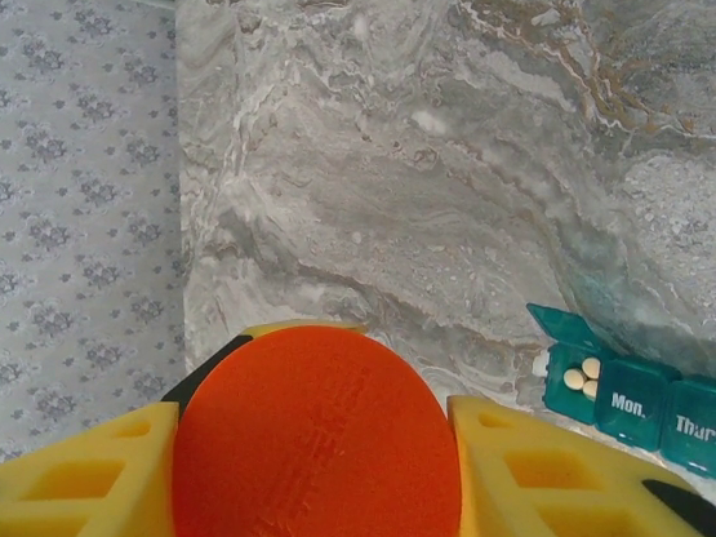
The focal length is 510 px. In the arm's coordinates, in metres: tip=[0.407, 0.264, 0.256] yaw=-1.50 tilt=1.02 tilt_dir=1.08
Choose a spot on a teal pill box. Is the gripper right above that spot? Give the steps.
Teal pill box: at (688, 436)
Where the gripper would land: (310, 427)
Offset right in the image ≈ -0.008 m, ignoring height (the point only appears right of the landing spot because of the viewpoint)
Offset up in the image ≈ -0.054 m
Image right, in the arm's axes = (cos(yaw), sin(yaw)) = (cos(-1.50), sin(-1.50)) = (0.071, -0.997)
Image up, in the arm's axes = (-sin(yaw), cos(yaw)) = (0.997, 0.071)
Move = offset right × image right + offset up × image up = -0.008 × (0.071, -0.997) + (-0.054) × (0.997, 0.071) = (-0.054, 0.004) m
Target = tip + move = (0.407, 0.264) + (-0.054, 0.004) = (0.353, 0.268) m
Distance to move = √((-0.054)² + 0.004²) = 0.054 m
Lined up (within 0.02 m)? 0.054 ≥ 0.02, so no
